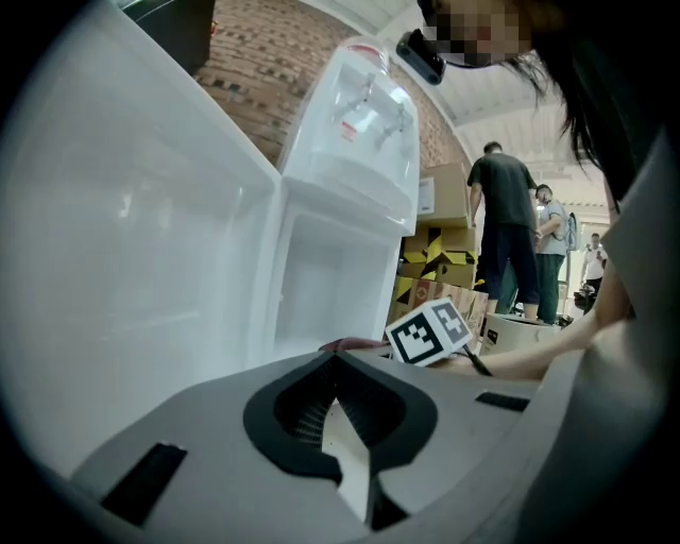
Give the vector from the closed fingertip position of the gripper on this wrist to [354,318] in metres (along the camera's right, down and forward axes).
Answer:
(0.028, 0.077, 0.314)

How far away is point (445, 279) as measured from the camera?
1.853 ft

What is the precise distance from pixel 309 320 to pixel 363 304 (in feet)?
0.549

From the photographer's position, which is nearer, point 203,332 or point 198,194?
point 198,194

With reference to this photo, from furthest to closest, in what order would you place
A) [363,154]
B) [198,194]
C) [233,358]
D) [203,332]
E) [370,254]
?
1. [370,254]
2. [363,154]
3. [233,358]
4. [203,332]
5. [198,194]

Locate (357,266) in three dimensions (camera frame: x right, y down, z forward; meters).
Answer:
(0.046, -0.012, 0.441)

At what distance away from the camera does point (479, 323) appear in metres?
0.632

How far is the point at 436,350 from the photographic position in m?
0.148

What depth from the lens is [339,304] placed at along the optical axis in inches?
19.16

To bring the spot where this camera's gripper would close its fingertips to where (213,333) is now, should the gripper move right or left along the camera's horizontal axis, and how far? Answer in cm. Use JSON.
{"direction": "left", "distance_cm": 15.6}

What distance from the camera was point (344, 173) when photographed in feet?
0.705

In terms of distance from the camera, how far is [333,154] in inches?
7.94

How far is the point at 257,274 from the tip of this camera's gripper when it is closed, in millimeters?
141

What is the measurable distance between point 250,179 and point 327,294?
0.374 m

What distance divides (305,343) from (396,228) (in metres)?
0.393

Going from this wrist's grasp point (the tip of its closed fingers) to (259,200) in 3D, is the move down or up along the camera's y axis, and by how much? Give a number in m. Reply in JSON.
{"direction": "up", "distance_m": 0.139}

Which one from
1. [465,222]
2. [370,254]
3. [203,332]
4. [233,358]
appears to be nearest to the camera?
[203,332]

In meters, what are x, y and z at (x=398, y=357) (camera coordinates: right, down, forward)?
(0.069, 0.105, 0.173)

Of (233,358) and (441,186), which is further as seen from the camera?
(441,186)

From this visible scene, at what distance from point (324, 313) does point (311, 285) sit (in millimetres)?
100

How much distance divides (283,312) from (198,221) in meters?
0.324

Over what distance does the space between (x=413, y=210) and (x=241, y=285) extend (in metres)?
0.357

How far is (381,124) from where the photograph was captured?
1.019 feet

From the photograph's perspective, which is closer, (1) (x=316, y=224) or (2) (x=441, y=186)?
(1) (x=316, y=224)

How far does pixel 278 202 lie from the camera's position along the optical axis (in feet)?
0.626

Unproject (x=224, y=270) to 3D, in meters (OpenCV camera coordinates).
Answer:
(-0.132, 0.000, 0.159)

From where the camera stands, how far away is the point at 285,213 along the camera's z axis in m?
0.221
